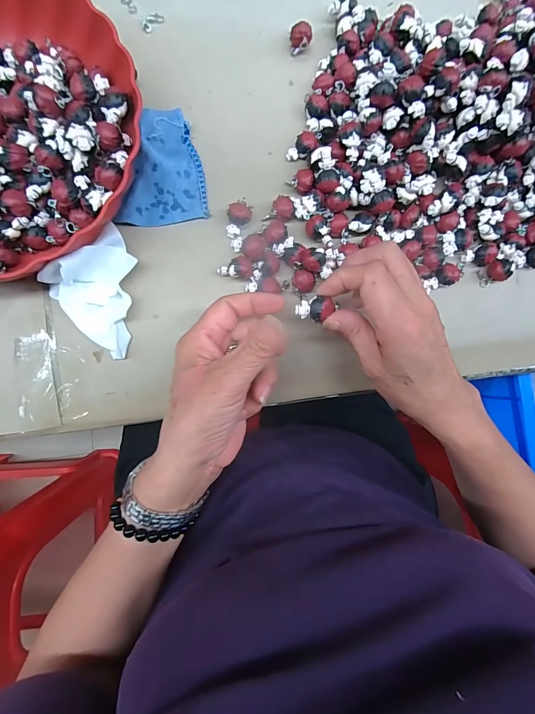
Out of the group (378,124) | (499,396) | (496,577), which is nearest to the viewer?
(496,577)

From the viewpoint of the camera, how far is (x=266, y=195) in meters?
0.30

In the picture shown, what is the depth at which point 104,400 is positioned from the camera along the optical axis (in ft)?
0.93

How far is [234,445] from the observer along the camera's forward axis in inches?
9.46

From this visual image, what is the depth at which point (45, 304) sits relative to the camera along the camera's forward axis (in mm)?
272

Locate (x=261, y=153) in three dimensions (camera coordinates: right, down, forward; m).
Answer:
(-0.005, -0.187, 0.302)

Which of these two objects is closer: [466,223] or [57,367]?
[57,367]

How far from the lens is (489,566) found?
0.700ft

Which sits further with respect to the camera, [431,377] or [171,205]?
[171,205]

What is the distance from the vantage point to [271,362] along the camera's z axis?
25.0cm

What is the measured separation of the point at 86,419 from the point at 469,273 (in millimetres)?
374

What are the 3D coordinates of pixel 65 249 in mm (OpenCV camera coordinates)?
(-142, -75, 231)

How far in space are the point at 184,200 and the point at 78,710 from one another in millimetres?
365

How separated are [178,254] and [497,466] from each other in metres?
0.31

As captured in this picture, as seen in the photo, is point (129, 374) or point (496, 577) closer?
point (496, 577)

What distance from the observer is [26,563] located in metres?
0.57

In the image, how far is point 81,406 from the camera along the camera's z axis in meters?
0.28

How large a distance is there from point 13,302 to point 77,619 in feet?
0.81

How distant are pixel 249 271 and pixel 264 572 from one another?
0.734 ft

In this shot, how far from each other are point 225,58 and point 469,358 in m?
0.37

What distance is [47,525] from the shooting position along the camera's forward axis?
62.3 cm

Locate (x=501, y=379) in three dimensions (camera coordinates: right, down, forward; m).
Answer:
(0.337, 0.032, 0.472)

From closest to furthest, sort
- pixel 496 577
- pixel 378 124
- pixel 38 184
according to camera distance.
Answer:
pixel 496 577 < pixel 38 184 < pixel 378 124
